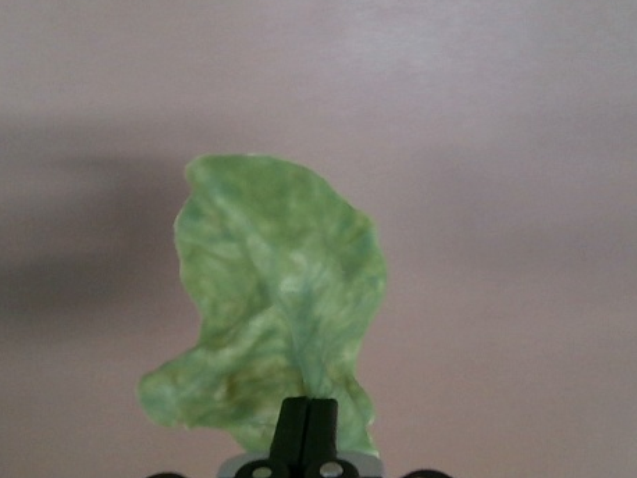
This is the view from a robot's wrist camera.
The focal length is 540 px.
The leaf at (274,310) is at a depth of 16.1 centimeters.
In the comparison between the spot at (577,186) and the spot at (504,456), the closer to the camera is the spot at (577,186).
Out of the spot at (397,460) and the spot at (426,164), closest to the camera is the spot at (426,164).
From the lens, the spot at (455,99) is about 37.6 centimeters away.
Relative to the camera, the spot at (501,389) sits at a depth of 45.0 centimeters.
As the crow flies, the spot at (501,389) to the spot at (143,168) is 33.4 centimeters.
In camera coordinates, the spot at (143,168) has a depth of 36.6 centimeters.
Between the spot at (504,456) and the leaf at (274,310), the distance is 39.6 centimeters.
